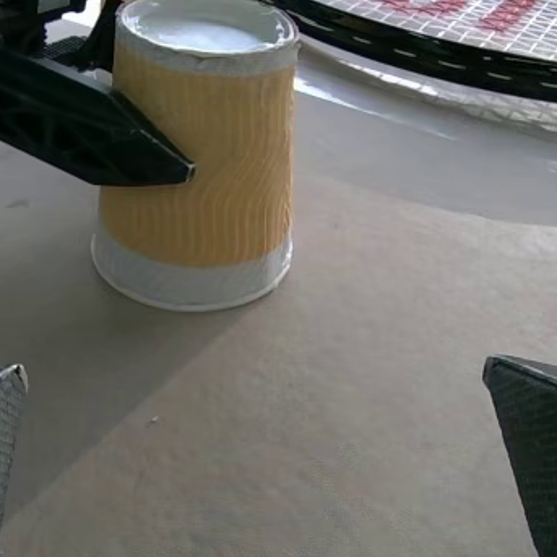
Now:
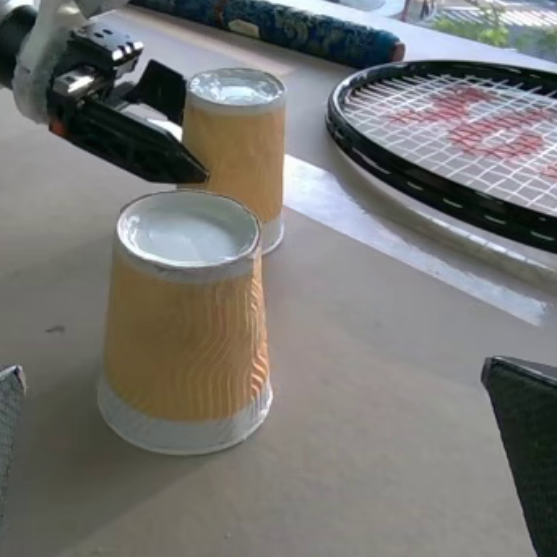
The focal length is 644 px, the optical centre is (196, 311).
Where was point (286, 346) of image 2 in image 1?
hidden
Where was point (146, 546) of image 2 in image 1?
[207, 406]
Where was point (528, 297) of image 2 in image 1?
[497, 136]
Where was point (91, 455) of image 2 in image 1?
[108, 325]
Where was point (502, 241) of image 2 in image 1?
[456, 88]
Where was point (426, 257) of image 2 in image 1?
[390, 107]
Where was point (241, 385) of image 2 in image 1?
[276, 217]
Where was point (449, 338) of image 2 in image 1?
[440, 175]
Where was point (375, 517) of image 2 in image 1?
[436, 341]
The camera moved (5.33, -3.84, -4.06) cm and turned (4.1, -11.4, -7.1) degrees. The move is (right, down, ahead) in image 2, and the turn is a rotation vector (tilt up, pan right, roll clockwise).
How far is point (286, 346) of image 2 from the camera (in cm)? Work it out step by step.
Same point in image 1: hidden, so can't triangulate
Depth: about 30.6 cm
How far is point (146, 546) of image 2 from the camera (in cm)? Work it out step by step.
Same point in image 1: (207, 406)
Lens distortion: small
Corrected for the turn = (207, 406) rotated by (-4.1, 11.4, 7.1) degrees = (323, 465)
Disparity in x = 323 - 146 = 177 px
Pixels from centre = 323 - 196 = 127 px
Depth = (focal length * move right - pixels from centre * move ahead) / disparity = (644 * 5.33 - 127 * (-4.06)) / 177 = (3432.52 - (-515.62)) / 177 = 3948.14 / 177 = 22.3 cm
